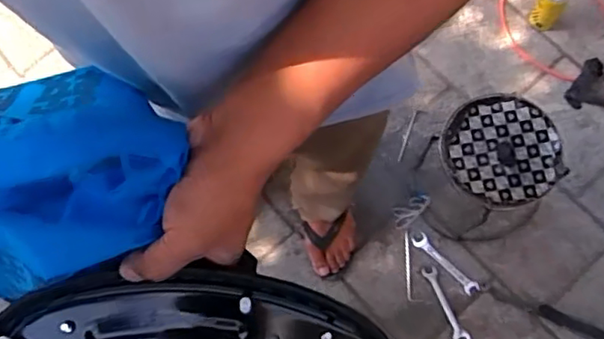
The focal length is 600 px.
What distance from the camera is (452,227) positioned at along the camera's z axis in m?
1.312

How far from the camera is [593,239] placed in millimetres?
1281

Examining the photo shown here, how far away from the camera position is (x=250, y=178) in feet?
1.296

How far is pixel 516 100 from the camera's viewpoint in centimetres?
108.2

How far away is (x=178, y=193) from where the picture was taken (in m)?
0.395

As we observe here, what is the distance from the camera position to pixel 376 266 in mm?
1296

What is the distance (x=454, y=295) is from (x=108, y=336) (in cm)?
96.2

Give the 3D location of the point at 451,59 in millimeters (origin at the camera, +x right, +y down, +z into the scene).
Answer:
(353, -259, 1401)

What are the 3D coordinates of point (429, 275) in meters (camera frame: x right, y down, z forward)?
(0.278, 0.229, 1.288)

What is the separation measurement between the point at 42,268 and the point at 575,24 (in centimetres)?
131.1

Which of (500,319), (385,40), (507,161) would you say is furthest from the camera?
(500,319)

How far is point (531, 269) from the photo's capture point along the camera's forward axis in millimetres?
1250

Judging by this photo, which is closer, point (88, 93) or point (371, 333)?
point (371, 333)

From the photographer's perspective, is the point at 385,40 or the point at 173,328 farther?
the point at 173,328

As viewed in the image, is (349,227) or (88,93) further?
(349,227)

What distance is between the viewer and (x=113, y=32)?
35.3cm

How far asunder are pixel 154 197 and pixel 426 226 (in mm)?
987

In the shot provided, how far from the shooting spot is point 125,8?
32.9 centimetres

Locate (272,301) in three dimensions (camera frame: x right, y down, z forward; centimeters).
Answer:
(-2.2, 10.1, 45.3)

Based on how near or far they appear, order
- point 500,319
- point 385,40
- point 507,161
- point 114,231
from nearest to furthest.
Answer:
point 385,40, point 114,231, point 507,161, point 500,319

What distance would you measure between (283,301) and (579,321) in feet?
3.332

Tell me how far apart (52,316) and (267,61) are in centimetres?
24.0

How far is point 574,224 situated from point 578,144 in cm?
18.6
